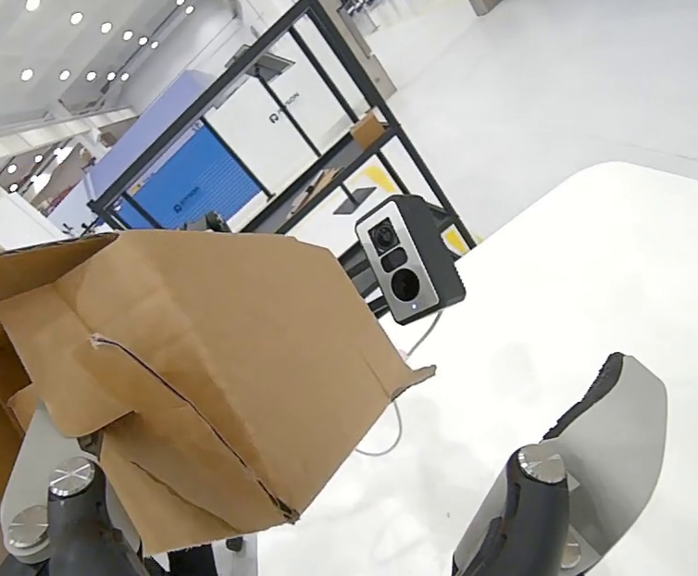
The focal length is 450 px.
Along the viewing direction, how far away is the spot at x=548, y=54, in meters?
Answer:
2.599 m
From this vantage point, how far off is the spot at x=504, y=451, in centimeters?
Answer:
37.7 cm
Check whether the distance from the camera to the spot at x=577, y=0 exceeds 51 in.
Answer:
Yes
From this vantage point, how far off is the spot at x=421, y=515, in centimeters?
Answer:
37.8 cm
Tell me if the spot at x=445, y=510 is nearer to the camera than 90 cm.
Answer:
Yes
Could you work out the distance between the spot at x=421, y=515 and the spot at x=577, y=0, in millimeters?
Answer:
3477 mm
